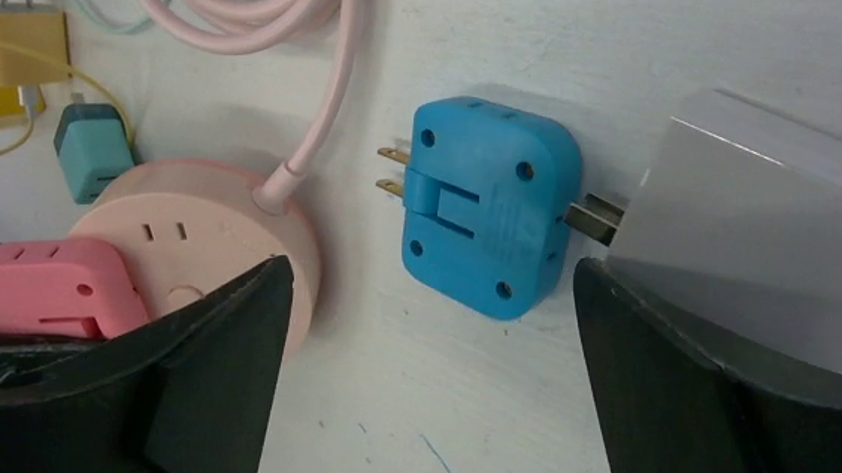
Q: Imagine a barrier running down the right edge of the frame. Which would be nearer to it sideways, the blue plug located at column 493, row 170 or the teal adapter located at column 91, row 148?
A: The blue plug.
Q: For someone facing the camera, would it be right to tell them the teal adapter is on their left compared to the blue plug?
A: No.
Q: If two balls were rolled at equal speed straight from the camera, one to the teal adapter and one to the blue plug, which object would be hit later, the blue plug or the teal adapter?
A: The teal adapter.
